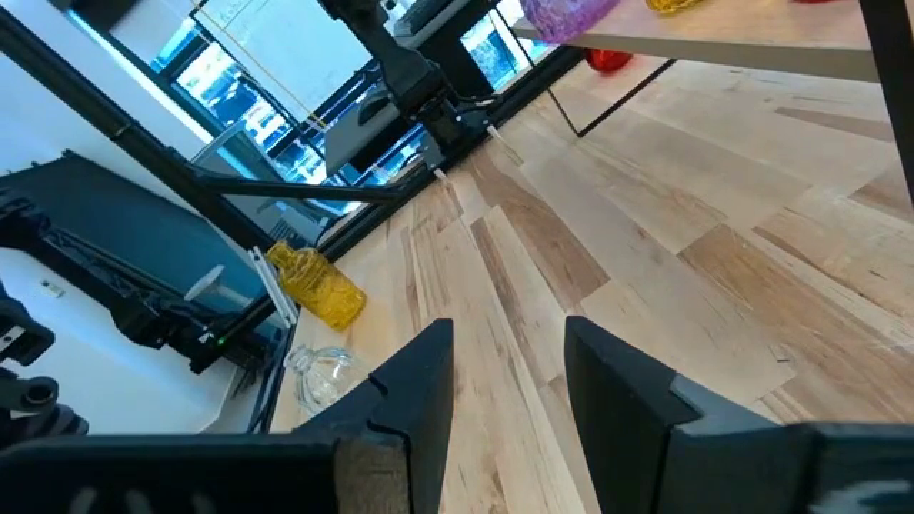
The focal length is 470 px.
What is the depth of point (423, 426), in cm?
6.7
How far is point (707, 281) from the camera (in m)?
0.29
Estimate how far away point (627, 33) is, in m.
0.26
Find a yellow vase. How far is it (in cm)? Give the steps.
Position in the image: (316, 284)
Opposite edges: (273, 246), (355, 319)
Apparent size = √((355 - 273)² + (319 - 246)²) = 110 px
True size ≈ 13.4 cm
Depth = focal length · true size / apparent size = 470 · 13.4 / 110 = 57.3 cm
